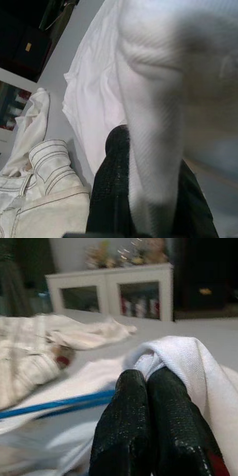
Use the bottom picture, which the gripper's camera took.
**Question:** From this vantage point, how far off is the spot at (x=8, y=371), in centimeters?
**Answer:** 46.7

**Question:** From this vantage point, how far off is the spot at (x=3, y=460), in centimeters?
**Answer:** 22.1

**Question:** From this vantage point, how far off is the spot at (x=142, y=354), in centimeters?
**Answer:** 10.1

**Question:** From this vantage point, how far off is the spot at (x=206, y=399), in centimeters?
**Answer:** 9.7

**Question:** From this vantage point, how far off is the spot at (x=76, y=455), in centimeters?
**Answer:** 20.5

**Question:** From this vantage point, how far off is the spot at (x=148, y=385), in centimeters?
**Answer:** 8.4

